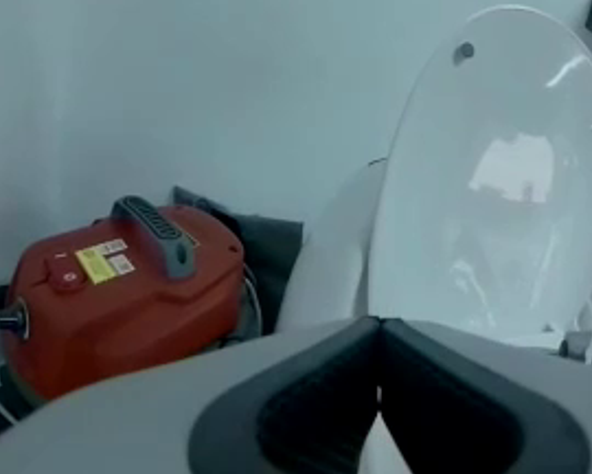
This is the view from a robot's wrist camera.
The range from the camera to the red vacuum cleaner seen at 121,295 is 0.34 m.
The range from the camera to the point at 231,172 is 0.65 m.
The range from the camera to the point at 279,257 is 0.56 m.
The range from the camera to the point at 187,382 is 0.08 m.
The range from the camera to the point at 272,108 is 0.59 m.
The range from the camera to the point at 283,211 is 0.69 m.
